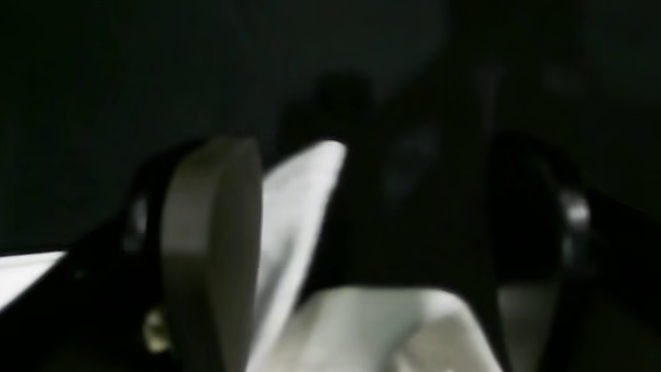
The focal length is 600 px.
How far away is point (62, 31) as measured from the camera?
20.0cm

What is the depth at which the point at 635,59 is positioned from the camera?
0.194m

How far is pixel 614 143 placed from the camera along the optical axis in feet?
0.632

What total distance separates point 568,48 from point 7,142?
188mm

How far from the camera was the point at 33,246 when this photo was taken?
198 millimetres

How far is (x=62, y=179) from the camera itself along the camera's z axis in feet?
0.650

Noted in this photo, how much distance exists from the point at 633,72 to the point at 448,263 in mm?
90

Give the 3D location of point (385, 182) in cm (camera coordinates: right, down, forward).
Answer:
(1.8, -0.1, 19.4)

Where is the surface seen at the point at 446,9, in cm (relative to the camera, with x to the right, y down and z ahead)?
(3.9, -5.9, 19.7)

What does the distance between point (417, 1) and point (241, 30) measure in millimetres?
60

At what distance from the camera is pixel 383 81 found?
0.643 ft

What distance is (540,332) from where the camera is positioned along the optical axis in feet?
0.255

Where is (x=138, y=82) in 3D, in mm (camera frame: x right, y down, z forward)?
(-63, -34, 199)

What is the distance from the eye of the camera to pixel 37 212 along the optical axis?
0.198 metres

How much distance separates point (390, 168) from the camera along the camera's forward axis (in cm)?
19.4

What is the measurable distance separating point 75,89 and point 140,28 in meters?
0.029

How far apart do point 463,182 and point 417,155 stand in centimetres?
1.7

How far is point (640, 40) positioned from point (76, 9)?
0.189 metres
